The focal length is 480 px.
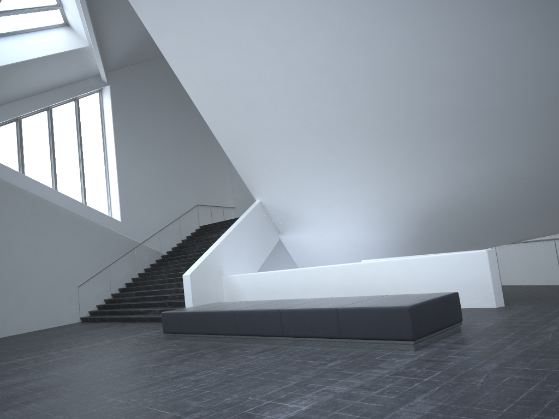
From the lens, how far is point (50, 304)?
16.6 m

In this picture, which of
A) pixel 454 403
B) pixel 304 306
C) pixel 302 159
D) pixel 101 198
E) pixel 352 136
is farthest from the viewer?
pixel 101 198

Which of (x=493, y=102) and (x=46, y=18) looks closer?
(x=493, y=102)

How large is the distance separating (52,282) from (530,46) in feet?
51.7

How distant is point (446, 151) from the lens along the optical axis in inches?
437

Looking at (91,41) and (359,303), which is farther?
(91,41)

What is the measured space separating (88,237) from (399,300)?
47.7 ft

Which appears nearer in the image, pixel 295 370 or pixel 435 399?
pixel 435 399

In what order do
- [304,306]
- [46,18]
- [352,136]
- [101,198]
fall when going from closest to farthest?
1. [304,306]
2. [352,136]
3. [46,18]
4. [101,198]

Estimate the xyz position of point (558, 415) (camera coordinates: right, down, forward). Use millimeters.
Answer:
(1988, 1471, 3447)

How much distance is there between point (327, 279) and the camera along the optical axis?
11828 mm

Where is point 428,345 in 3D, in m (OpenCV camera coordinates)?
(1.97, 1.79, 6.39)

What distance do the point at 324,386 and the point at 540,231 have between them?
9024mm

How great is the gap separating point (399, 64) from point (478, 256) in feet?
13.5

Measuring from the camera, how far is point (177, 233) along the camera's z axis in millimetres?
22939

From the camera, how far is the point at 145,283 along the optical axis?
60.9 ft

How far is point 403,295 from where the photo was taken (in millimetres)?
7602

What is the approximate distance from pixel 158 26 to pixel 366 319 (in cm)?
990

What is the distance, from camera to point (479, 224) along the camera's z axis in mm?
12729

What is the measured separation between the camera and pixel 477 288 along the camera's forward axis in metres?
9.27

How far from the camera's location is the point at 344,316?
22.4 feet

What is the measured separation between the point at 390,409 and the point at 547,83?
6966 millimetres

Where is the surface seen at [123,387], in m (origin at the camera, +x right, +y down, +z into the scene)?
(-1.94, 2.21, 6.00)
